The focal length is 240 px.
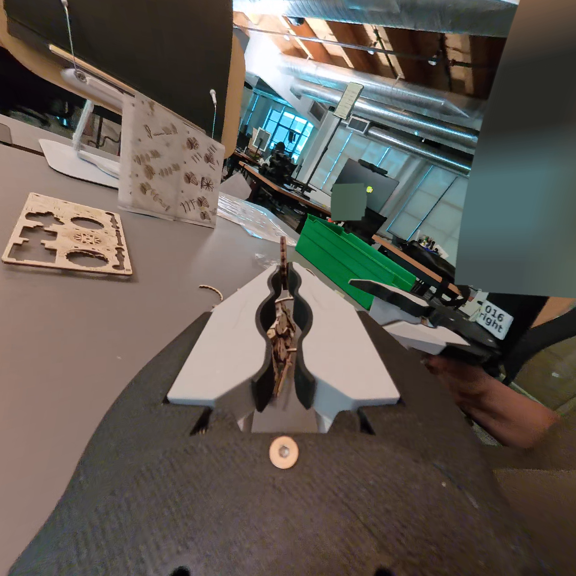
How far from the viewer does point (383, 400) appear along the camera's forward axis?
6.4 centimetres

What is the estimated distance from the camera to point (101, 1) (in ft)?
1.061

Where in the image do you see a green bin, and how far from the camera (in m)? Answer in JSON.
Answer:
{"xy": [349, 265], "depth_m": 0.576}

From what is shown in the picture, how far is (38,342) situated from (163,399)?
17.2cm

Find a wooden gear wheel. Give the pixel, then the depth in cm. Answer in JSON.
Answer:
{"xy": [283, 254], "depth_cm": 14.6}

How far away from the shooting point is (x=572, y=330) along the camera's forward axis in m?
1.382

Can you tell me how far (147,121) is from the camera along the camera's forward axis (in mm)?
364

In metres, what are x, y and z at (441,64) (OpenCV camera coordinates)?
(2.499, -3.648, 3.936)

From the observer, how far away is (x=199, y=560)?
38 mm

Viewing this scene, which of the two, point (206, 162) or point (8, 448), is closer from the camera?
point (8, 448)

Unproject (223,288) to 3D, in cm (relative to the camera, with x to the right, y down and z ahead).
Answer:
(-9.0, 0.0, 33.8)

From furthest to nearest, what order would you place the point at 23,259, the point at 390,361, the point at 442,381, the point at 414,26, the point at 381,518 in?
the point at 414,26, the point at 442,381, the point at 23,259, the point at 390,361, the point at 381,518

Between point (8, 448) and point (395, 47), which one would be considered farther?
point (395, 47)

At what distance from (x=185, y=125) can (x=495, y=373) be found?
58.0cm

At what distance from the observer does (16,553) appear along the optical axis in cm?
9.8

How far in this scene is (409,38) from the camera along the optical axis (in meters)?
3.760

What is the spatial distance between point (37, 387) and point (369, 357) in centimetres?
19.4

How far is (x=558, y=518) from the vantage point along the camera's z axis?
0.537ft

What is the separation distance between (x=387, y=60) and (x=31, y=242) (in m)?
6.582
